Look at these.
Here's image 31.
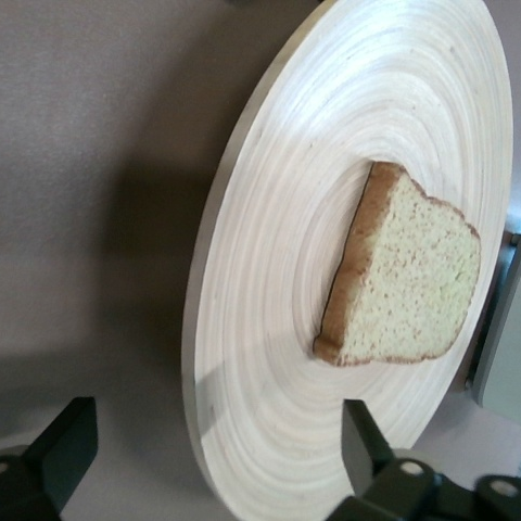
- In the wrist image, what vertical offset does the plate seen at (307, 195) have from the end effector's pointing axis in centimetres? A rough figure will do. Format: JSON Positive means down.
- {"down_cm": -9}
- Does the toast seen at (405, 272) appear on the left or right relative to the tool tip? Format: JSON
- {"value": "right"}
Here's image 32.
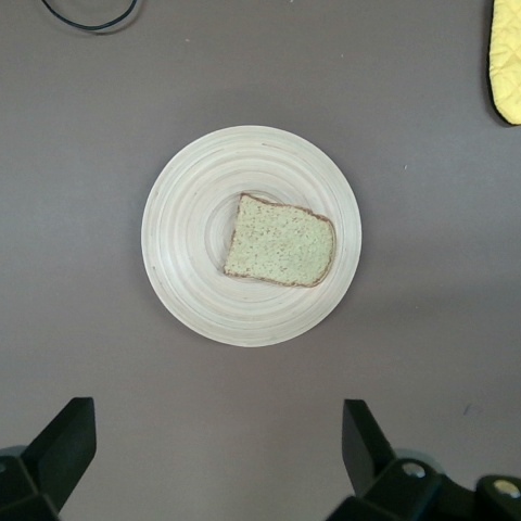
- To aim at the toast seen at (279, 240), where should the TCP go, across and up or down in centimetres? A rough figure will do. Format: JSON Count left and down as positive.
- {"left_cm": -6, "down_cm": -6}
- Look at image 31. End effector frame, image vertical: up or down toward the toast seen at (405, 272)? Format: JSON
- {"value": "up"}
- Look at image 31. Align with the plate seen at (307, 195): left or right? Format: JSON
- {"value": "right"}
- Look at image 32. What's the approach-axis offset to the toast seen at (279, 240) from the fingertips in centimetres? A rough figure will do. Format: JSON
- {"value_cm": 43}
